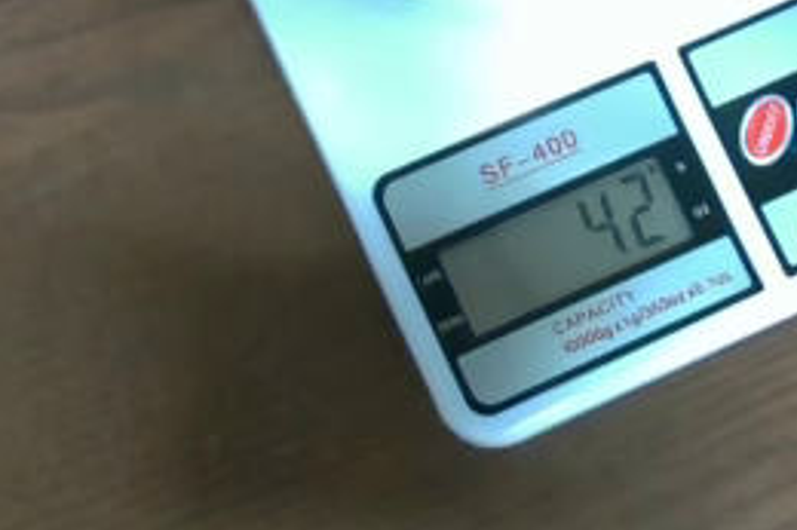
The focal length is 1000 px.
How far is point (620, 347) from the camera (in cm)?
21.1
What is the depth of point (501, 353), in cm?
20.9
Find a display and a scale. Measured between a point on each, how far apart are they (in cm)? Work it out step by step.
Display: pixel (608, 228), depth: about 21.2 cm
Scale: pixel (657, 62), depth: about 21.6 cm
Difference in the image plane: about 3.8 cm
Depth difference = 21.6 - 21.2 = 0.4 cm
Straight-line distance = sqrt(difference in the image plane^2 + depth difference^2) = sqrt(3.8^2 + 0.4^2) = 3.8 cm
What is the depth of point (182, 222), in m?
0.231
